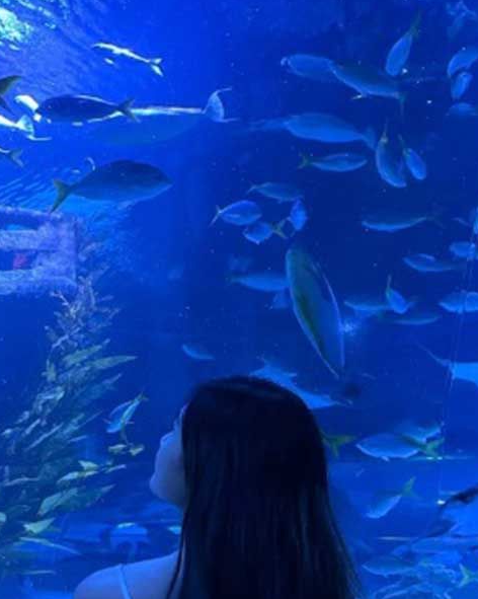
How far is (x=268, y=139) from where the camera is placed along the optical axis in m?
6.91

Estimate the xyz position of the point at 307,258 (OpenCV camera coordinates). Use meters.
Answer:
(0.28, -0.17, 3.57)

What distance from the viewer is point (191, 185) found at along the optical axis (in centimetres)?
695

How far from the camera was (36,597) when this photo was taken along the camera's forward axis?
5791 millimetres

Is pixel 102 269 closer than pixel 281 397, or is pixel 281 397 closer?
pixel 281 397

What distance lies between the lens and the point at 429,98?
6.86 meters

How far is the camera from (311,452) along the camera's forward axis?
1.14m

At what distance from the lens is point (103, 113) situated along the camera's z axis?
14.5ft

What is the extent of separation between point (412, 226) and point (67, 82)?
9.57 feet

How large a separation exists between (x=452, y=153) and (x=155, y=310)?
264 cm

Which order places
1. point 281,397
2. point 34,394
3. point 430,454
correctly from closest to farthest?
1. point 281,397
2. point 430,454
3. point 34,394

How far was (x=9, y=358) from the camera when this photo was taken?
21.1 ft

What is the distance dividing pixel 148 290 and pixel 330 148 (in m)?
1.96

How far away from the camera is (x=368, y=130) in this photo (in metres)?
6.10

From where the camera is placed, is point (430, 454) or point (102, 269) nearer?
point (430, 454)

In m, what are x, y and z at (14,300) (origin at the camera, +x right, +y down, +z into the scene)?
(-1.70, 0.01, 6.40)

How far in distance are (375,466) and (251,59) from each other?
3.28 meters

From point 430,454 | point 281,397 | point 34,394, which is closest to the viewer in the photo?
point 281,397

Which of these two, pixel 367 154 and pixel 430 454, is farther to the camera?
pixel 367 154

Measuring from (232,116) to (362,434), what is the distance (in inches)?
107

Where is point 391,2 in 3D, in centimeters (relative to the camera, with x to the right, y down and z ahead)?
(115, -226, 674)

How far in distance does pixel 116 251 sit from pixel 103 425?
55.3 inches

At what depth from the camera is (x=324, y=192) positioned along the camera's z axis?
693 centimetres
